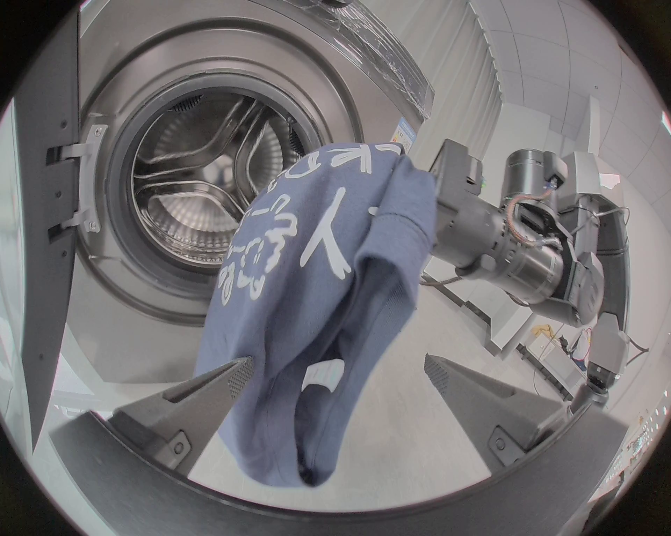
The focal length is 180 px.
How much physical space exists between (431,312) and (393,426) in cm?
122.0

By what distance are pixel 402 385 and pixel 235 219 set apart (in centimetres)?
86.0

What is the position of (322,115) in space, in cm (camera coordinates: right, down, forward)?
(-1.8, -21.9, 21.4)

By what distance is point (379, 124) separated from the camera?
0.843 ft

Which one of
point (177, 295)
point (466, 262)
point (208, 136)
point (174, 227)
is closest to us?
point (466, 262)

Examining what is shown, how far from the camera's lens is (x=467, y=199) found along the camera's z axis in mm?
97

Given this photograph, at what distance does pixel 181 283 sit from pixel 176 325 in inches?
3.45

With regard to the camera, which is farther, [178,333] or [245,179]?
[245,179]

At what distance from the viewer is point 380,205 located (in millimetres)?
92

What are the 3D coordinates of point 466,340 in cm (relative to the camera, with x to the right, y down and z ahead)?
(111.1, 61.7, 126.0)

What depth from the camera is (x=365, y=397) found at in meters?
0.53

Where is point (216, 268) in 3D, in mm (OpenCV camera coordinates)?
(-227, 3, 310)

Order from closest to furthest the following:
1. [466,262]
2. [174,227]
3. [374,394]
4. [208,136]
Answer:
[466,262]
[208,136]
[174,227]
[374,394]

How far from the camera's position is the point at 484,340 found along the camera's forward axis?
141.7 cm

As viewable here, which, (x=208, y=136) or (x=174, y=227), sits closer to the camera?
(x=208, y=136)

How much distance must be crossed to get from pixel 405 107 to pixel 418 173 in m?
0.30

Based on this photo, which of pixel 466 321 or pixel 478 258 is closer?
pixel 478 258

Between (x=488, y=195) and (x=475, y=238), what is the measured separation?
255.0 cm

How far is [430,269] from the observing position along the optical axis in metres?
2.28

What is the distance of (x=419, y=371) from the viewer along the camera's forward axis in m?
0.75

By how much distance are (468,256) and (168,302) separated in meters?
0.39

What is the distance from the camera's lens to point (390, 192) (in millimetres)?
91

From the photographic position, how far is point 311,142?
0.743 ft
